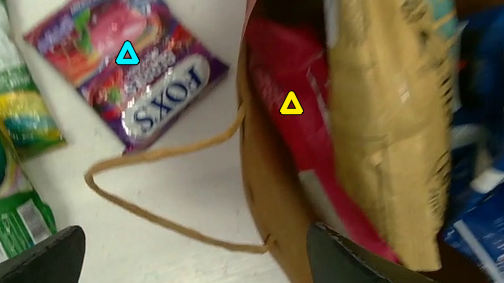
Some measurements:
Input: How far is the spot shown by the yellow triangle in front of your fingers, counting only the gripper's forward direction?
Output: 11.6 centimeters
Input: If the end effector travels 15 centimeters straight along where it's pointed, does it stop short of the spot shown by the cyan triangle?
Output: yep
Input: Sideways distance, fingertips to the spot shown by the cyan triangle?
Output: left by 7.1 centimeters
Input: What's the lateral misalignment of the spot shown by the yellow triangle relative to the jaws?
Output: right by 5.7 centimeters
